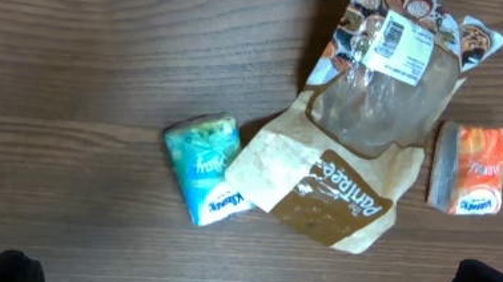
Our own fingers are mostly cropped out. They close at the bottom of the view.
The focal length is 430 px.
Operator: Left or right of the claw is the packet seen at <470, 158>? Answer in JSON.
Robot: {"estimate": "right"}
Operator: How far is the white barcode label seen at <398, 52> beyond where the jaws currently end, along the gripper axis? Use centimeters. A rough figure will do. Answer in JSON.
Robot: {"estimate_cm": 22}
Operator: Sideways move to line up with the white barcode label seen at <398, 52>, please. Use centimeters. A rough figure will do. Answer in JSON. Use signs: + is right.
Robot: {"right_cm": 11}
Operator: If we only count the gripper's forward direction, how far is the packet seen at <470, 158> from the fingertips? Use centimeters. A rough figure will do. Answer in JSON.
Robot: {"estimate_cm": 23}
